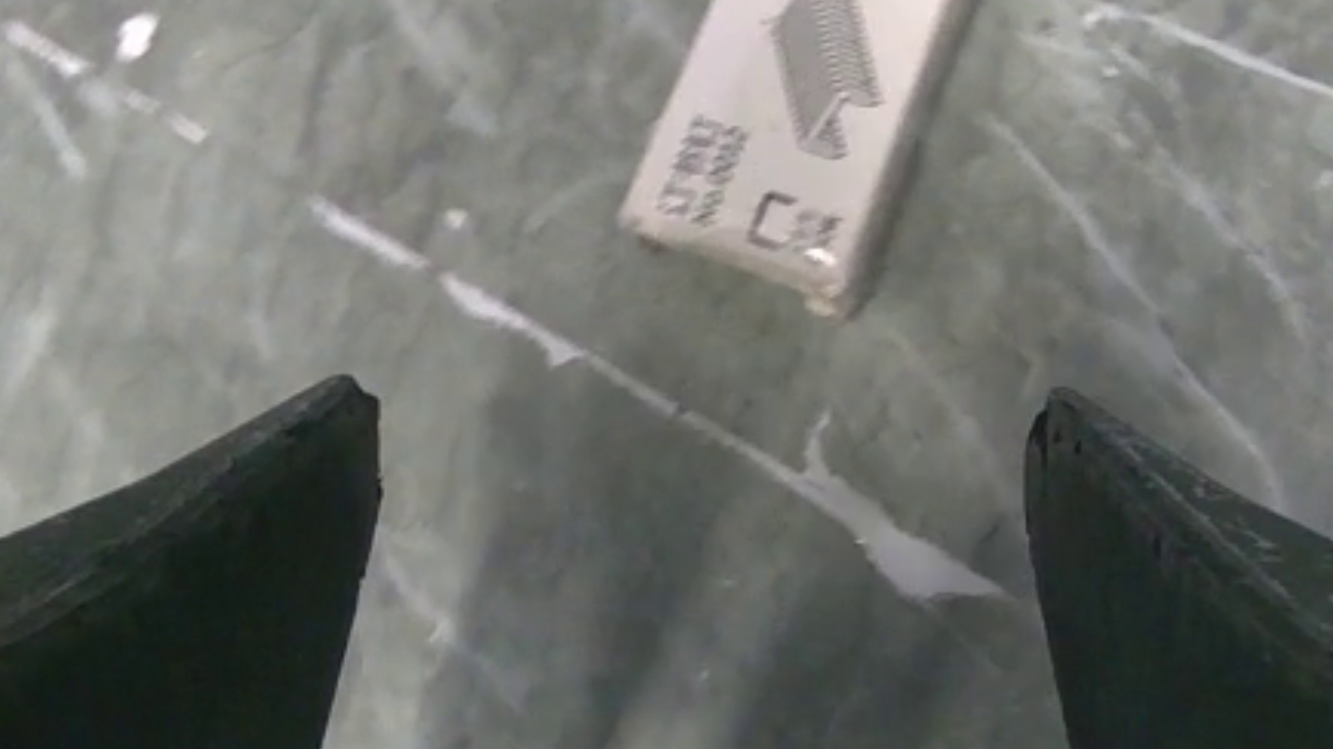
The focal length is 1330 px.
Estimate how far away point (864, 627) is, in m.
0.171
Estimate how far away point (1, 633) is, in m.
0.079
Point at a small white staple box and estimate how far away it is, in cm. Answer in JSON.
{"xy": [778, 148], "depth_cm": 16.7}
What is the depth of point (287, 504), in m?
0.120
